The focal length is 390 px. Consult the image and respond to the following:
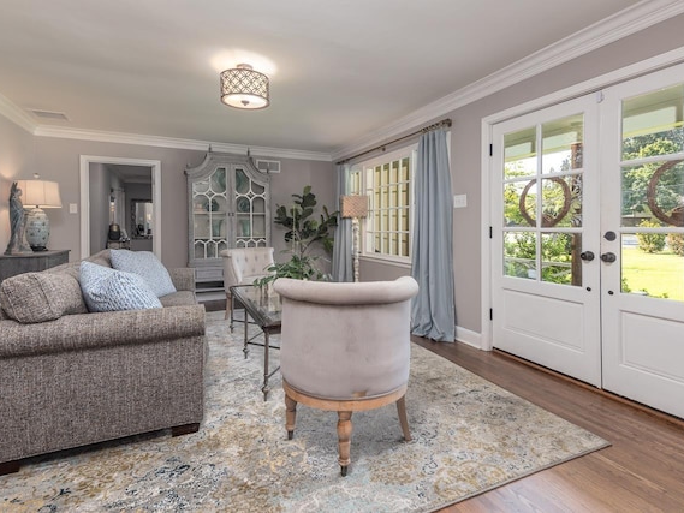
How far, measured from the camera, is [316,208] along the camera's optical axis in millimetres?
6260

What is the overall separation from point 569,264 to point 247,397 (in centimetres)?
237

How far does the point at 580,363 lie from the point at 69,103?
5.02m

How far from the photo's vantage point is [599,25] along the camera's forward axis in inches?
91.9

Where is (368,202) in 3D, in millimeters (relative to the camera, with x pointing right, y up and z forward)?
(355, 721, 5142)

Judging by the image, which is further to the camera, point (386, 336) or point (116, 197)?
point (116, 197)

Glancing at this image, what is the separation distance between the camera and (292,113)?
4125 millimetres

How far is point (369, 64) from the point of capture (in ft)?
9.55

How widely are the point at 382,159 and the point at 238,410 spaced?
3539 millimetres

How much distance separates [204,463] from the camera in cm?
174

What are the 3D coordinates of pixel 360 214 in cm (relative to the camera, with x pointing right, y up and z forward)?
(22, 50, 463)

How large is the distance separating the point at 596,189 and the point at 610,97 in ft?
1.86

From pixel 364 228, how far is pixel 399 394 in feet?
12.4

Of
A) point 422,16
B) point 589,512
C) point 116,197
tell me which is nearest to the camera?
point 589,512

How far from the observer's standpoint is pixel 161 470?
1690 mm

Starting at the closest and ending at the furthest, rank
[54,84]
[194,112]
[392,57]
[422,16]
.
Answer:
1. [422,16]
2. [392,57]
3. [54,84]
4. [194,112]

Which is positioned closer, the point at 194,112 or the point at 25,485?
the point at 25,485

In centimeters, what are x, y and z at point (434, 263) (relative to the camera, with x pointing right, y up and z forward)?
(92, -7, 380)

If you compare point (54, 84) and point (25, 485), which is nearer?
point (25, 485)

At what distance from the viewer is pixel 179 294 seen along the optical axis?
11.0 ft

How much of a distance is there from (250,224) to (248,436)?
13.1ft

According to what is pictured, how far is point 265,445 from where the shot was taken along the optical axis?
1.89m

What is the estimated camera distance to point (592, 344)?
2.56 metres
